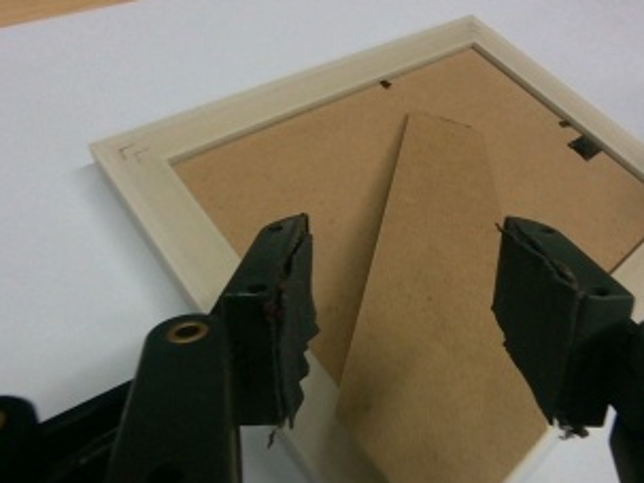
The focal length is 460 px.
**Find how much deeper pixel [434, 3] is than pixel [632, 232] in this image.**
Estimated 127 mm.

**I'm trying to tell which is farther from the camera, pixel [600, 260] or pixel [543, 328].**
The farther one is pixel [600, 260].

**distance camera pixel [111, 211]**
I'd say 205 mm.

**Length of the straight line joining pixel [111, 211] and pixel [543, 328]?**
Close to 182 mm.

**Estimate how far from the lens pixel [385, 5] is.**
It's roughly 329 mm from the lens.

